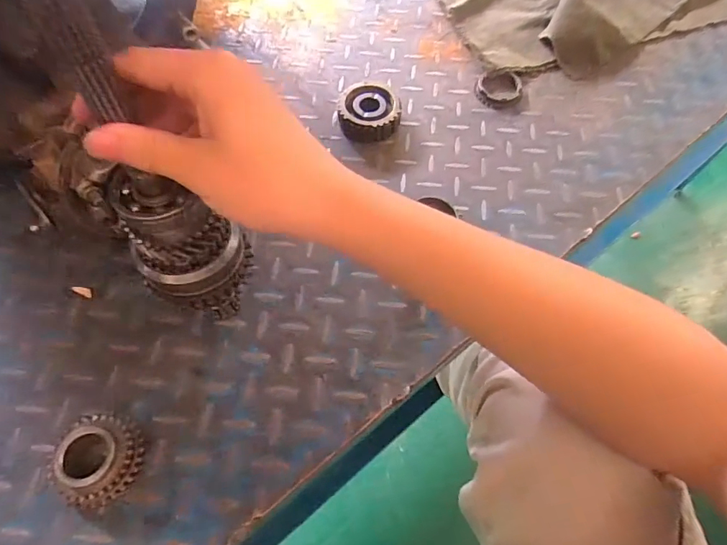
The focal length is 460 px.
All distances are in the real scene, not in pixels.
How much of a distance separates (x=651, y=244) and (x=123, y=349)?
1.245 m

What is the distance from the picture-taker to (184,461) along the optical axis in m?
0.352

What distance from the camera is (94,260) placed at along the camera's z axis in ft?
1.401

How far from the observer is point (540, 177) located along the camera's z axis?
0.474m

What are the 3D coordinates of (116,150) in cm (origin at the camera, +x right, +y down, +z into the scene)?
(-11.8, -5.8, 22.3)

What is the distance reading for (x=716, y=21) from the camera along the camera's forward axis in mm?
555

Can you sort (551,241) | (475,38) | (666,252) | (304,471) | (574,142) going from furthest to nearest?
(666,252)
(475,38)
(574,142)
(551,241)
(304,471)

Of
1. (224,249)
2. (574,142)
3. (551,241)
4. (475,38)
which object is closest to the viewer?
(224,249)

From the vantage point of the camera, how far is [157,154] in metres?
0.223

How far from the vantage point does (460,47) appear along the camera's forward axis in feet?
1.860

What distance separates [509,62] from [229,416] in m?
0.488

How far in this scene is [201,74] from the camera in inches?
8.17

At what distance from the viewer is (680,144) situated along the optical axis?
483 mm

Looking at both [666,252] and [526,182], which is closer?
[526,182]

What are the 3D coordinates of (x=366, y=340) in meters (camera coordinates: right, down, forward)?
(0.003, 0.059, 0.395)

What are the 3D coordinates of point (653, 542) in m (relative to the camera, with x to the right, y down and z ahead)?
(0.181, 0.169, 0.281)

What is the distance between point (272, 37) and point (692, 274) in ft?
3.831

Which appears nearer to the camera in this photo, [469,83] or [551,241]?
[551,241]

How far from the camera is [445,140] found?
0.498 meters

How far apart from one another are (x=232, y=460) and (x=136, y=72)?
0.894 feet

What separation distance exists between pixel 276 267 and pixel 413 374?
0.522ft

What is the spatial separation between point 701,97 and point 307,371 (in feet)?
1.746

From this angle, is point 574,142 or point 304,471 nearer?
point 304,471
